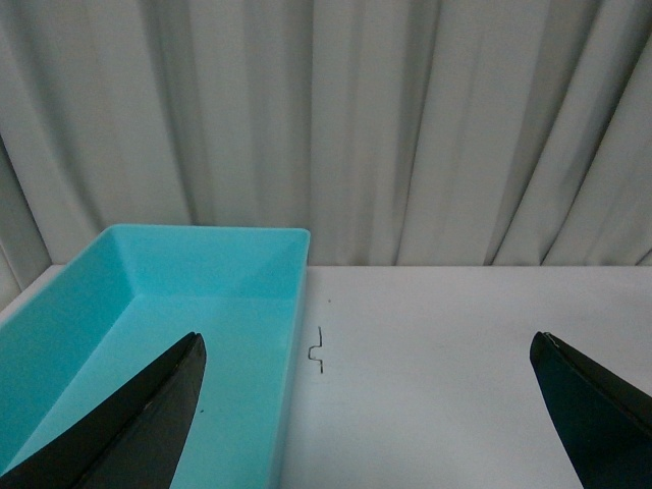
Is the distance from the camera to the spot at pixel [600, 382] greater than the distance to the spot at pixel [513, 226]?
No.
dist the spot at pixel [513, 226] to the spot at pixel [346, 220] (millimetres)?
233 mm.
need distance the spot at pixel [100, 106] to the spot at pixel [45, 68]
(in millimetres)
63 mm.
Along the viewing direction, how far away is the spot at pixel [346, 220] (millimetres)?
549 mm.
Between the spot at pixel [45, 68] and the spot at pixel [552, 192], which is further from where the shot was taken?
The spot at pixel [552, 192].
